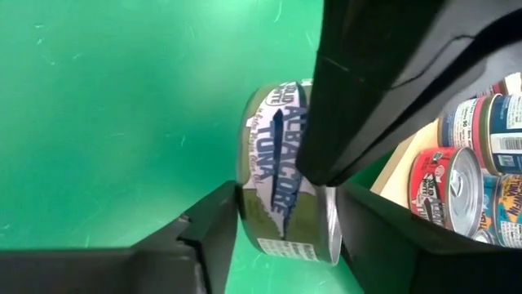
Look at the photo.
Give me the range from the camera to the tin seen at (287,207). [inches] A rough figure will do.
=> 4in.
